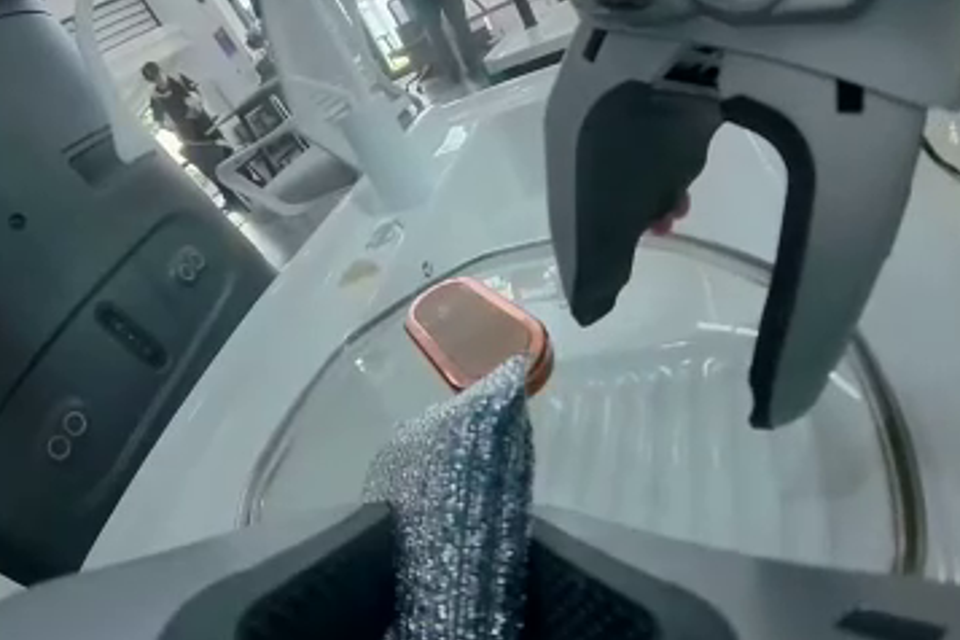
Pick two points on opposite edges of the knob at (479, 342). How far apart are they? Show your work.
Real span ≈ 3.6 cm
Edges: (444, 378), (518, 304)
Span in pixels = √((518 − 444)² + (378 − 304)²) = 105 px
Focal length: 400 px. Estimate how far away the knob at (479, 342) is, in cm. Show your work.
Distance = focal length × real span / span in pixels = 400 × 3.6 / 105 = 13.7 cm
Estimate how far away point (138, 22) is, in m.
4.625
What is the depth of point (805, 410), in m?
0.088
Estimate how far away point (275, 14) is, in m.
0.769
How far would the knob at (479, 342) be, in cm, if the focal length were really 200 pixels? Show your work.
Distance = focal length × real span / span in pixels = 200 × 3.6 / 105 = 6.9 cm
